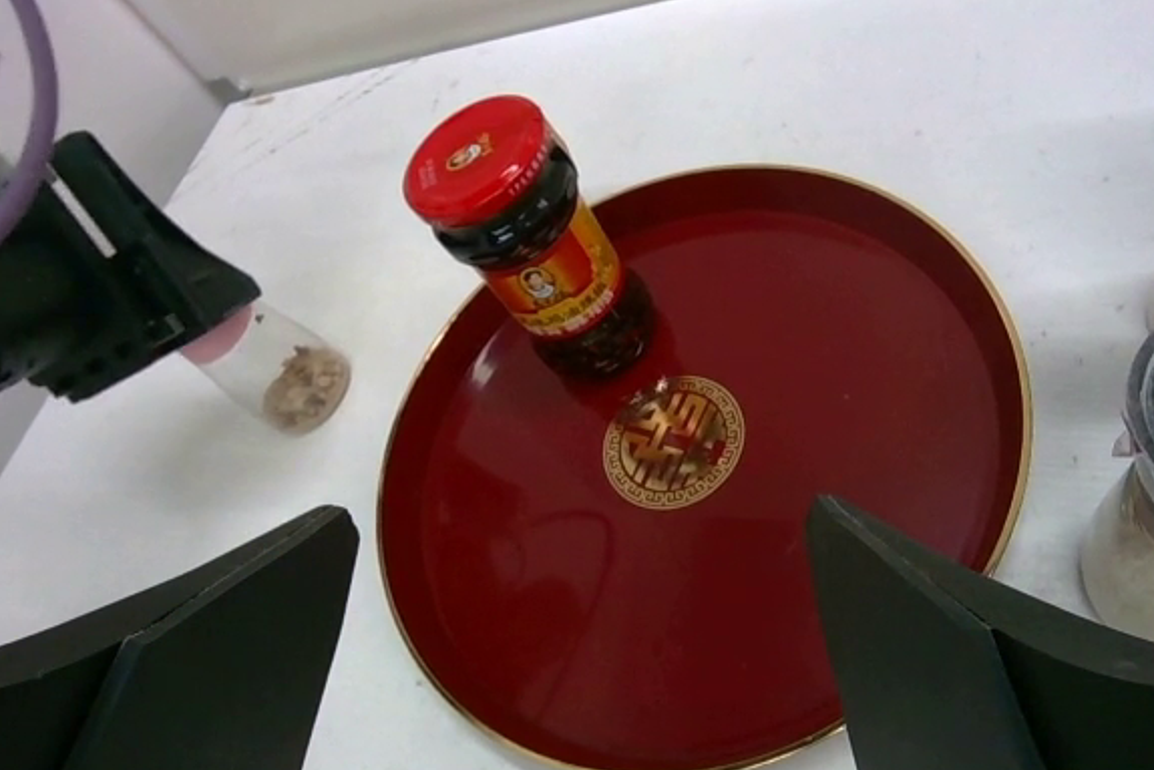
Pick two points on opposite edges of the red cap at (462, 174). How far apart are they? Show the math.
Actual span ≈ 6.3 cm
Edge pixels: (419, 213), (538, 108)
Apparent span = √((538 - 419)² + (213 - 108)²) = 159 px
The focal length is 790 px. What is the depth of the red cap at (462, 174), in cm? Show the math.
Depth = focal length · actual span / apparent span = 790 · 6.3 / 159 = 31.3 cm
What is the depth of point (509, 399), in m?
0.429
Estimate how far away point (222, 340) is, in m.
0.417
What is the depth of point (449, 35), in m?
0.686
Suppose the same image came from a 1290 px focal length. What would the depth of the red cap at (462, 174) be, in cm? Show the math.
Depth = focal length · actual span / apparent span = 1290 · 6.3 / 159 = 51.1 cm
